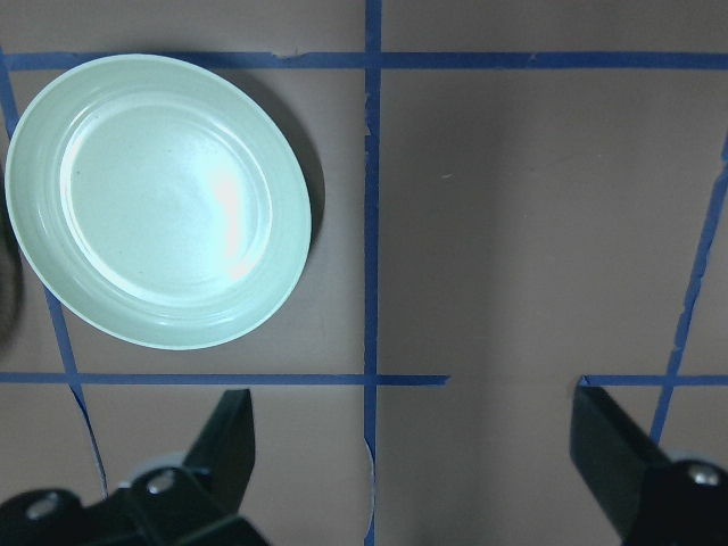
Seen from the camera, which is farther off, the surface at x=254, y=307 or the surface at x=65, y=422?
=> the surface at x=65, y=422
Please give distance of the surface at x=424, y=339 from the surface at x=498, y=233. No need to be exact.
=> 0.10 meters or so.
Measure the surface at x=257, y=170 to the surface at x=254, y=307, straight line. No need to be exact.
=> I get 0.10 meters.
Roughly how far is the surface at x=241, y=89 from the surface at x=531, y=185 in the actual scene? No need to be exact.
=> That's roughly 0.20 meters.
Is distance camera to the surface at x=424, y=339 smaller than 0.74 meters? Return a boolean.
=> True
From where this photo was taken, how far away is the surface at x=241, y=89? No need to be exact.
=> 0.34 meters.
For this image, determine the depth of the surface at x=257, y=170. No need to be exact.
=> Close to 0.35 meters.
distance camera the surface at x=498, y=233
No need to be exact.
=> It's about 0.37 meters away.
